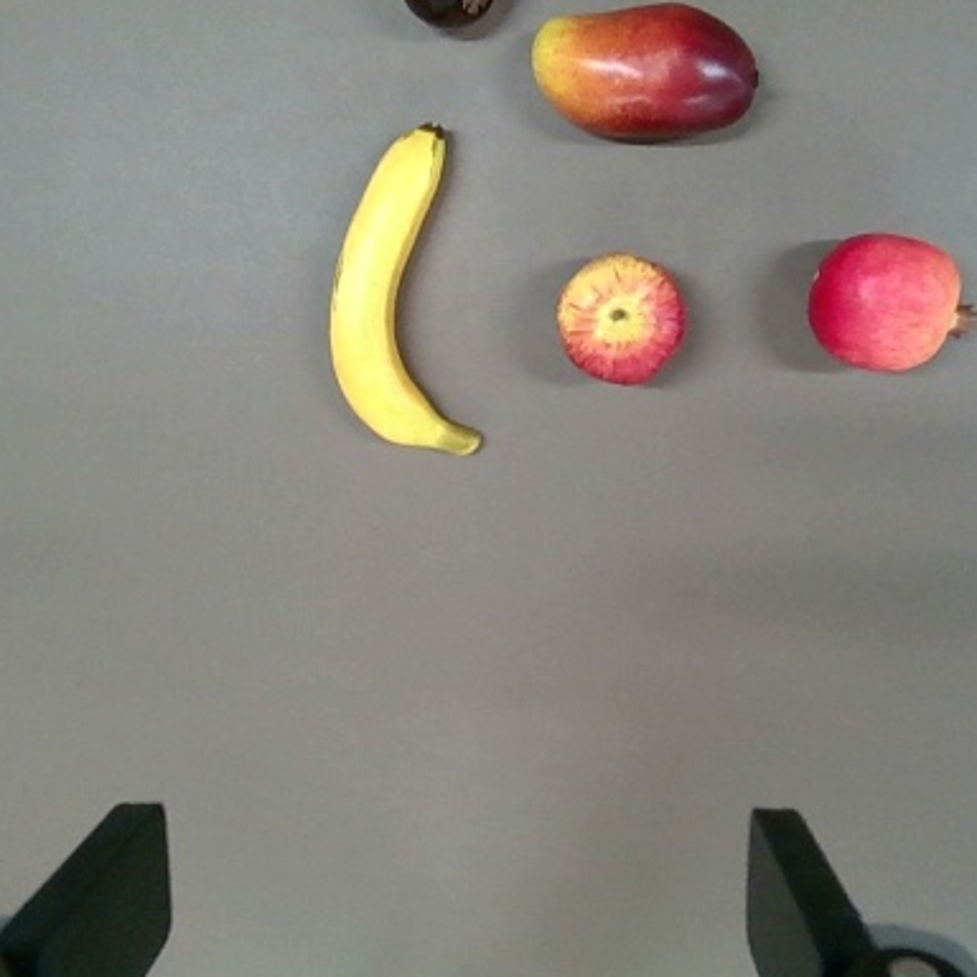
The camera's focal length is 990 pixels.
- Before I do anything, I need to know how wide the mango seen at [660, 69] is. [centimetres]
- 6.9 centimetres.
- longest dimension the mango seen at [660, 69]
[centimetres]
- 11.4 centimetres.
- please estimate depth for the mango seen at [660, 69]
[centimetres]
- 51.1 centimetres.
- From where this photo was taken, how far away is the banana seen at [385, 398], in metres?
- 0.581 metres.
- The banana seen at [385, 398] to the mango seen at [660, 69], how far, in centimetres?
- 23.5 centimetres.
